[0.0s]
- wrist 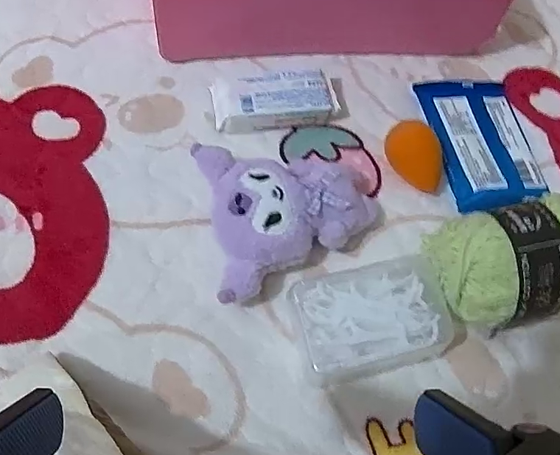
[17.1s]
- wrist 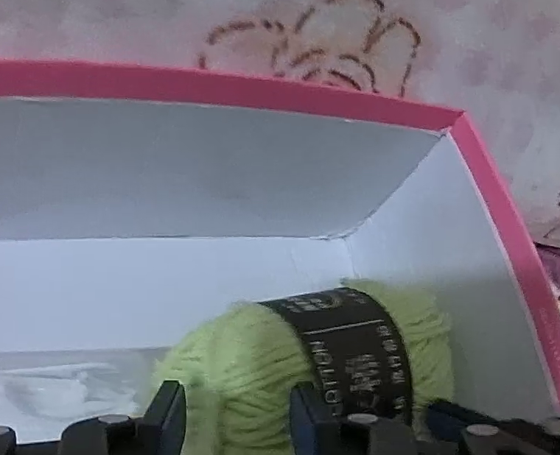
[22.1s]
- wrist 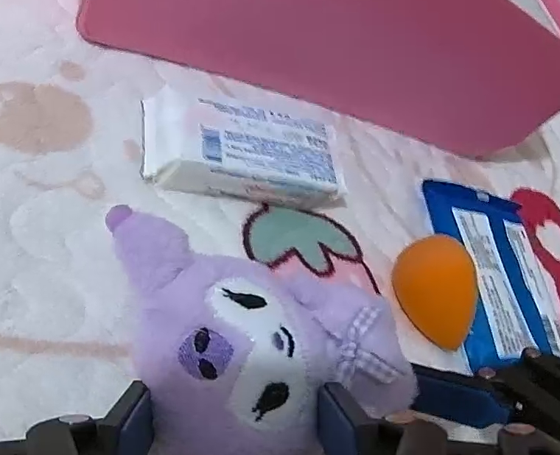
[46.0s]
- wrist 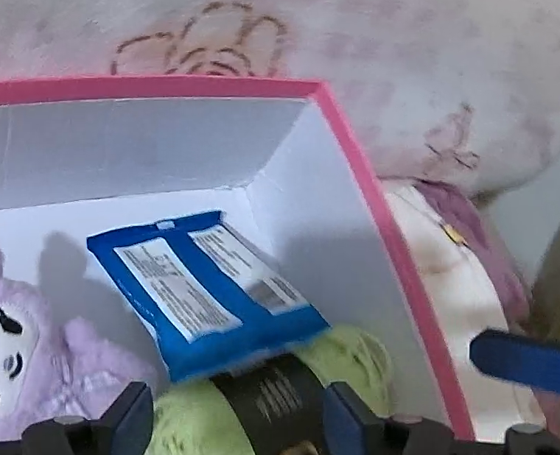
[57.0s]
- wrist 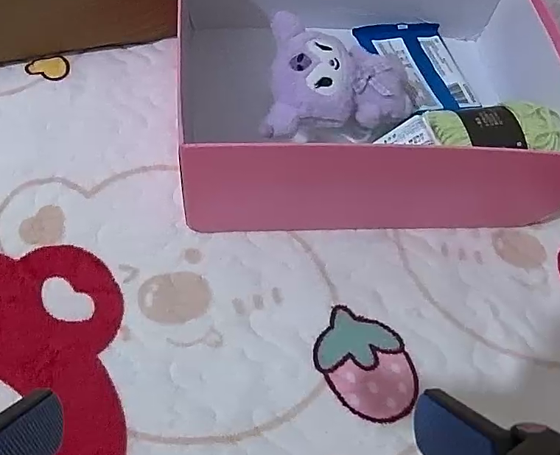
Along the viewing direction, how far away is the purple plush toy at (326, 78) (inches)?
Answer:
14.4 inches
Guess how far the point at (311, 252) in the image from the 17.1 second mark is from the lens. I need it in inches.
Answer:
11.3 inches
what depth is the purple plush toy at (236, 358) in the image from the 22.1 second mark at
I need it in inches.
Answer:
5.5 inches
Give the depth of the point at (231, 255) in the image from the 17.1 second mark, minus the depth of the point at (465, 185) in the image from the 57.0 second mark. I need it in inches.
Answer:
-3.0 inches
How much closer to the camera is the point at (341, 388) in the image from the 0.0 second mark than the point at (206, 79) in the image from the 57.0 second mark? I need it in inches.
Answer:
5.1 inches
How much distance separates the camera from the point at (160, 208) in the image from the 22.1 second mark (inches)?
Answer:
8.4 inches
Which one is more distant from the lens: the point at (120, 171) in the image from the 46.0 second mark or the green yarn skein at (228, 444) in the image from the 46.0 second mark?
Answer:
the point at (120, 171) in the image from the 46.0 second mark
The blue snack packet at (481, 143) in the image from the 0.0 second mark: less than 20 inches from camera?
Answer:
yes
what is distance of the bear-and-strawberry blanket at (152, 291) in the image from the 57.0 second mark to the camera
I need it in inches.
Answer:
14.1 inches
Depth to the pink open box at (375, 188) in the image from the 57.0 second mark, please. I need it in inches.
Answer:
13.5 inches
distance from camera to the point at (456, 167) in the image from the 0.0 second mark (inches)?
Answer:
15.2 inches
